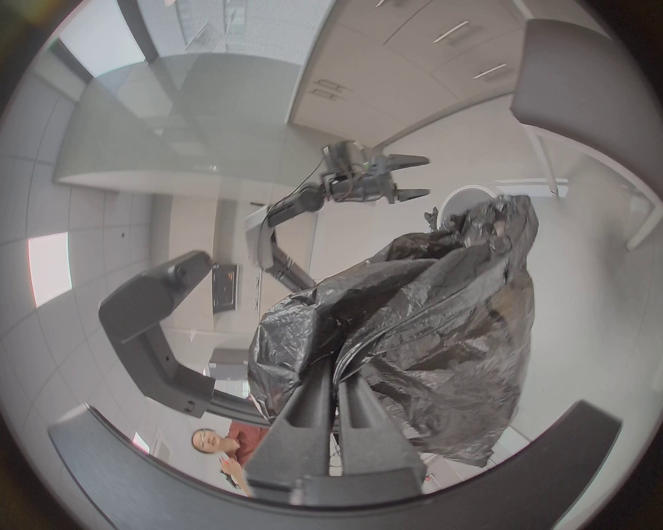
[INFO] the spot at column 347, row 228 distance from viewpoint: 177.3 cm.
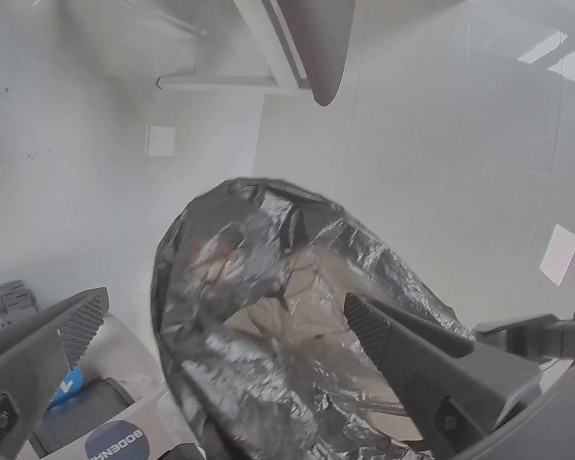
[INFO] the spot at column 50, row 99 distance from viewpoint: 29.5 cm.
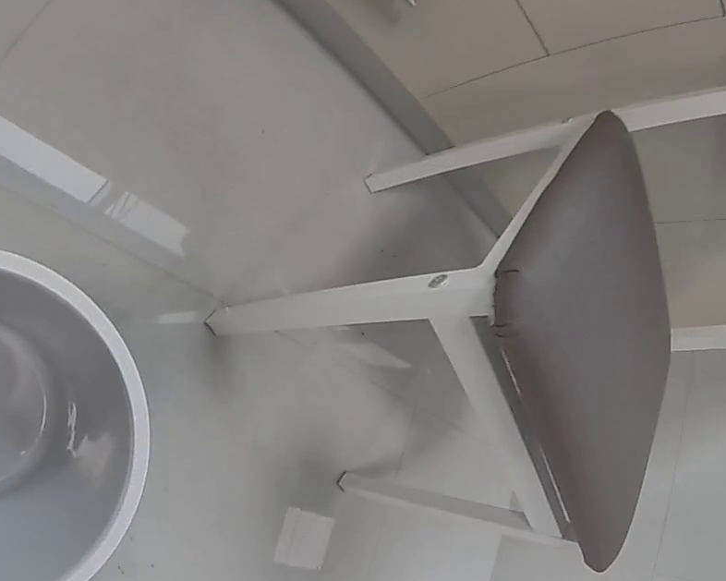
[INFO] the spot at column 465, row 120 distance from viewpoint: 75.7 cm.
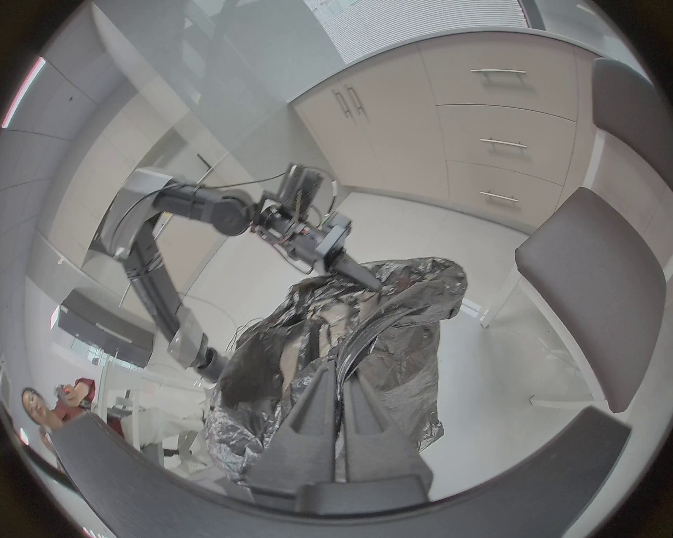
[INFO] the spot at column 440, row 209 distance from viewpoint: 88.6 cm.
